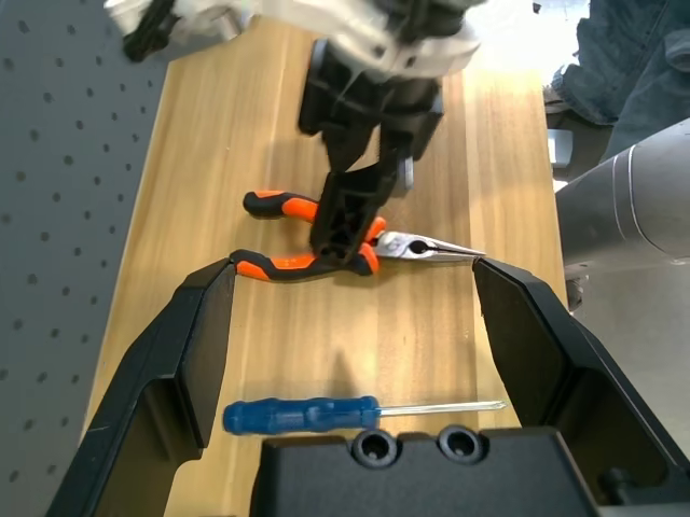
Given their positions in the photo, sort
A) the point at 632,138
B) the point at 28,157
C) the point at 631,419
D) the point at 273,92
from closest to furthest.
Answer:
the point at 631,419 < the point at 28,157 < the point at 273,92 < the point at 632,138

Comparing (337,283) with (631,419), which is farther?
(337,283)

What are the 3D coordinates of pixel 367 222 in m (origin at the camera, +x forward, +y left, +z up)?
(0.226, -0.013, 0.020)

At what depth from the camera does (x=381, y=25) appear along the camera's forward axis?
156mm

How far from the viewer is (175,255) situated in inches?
11.92

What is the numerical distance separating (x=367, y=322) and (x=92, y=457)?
209 mm

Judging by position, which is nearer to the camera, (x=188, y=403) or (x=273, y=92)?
(x=188, y=403)

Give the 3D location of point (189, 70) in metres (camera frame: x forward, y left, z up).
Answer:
(0.367, 0.133, 0.165)

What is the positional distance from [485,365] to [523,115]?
0.176m

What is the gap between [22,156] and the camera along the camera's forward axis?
0.234m

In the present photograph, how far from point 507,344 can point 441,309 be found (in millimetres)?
155

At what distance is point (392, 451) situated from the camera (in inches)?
2.37

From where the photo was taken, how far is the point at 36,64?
0.245m

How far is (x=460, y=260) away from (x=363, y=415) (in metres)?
0.111

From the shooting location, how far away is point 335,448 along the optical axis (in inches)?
2.39

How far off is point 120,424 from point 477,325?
221mm

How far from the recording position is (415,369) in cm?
25.3

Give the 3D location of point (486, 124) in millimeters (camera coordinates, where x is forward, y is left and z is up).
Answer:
(298, -101, 96)

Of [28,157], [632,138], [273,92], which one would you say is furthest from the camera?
[632,138]

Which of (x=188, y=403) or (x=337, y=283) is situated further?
(x=337, y=283)

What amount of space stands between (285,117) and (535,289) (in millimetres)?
275

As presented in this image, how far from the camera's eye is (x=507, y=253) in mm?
268

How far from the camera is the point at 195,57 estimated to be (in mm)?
372
